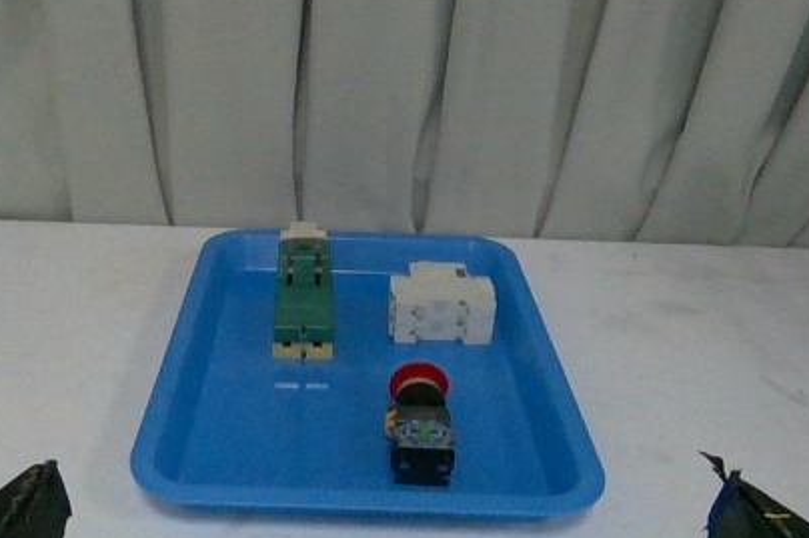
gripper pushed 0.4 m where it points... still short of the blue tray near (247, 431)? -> No.
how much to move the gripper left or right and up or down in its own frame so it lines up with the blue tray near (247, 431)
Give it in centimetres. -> Left 4.5 cm, then down 25.2 cm.
